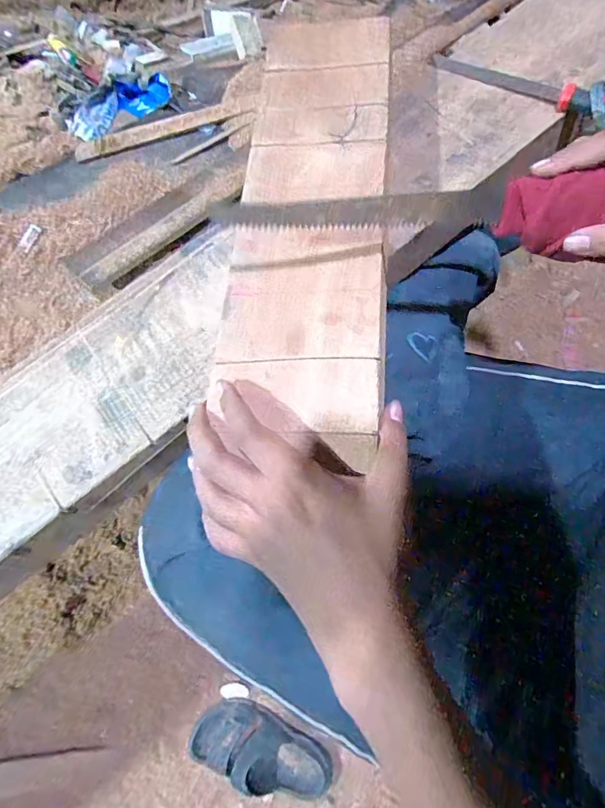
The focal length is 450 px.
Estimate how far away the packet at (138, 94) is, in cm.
96.8
